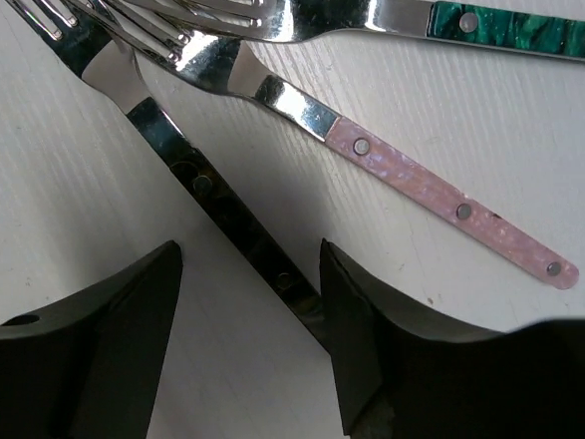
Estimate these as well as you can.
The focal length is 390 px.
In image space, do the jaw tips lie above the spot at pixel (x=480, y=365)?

Yes.

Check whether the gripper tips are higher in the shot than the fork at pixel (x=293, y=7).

No.

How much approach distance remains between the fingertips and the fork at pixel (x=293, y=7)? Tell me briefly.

About 5.4 cm, forward only.

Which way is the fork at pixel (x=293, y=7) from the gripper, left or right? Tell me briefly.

Easy: right.

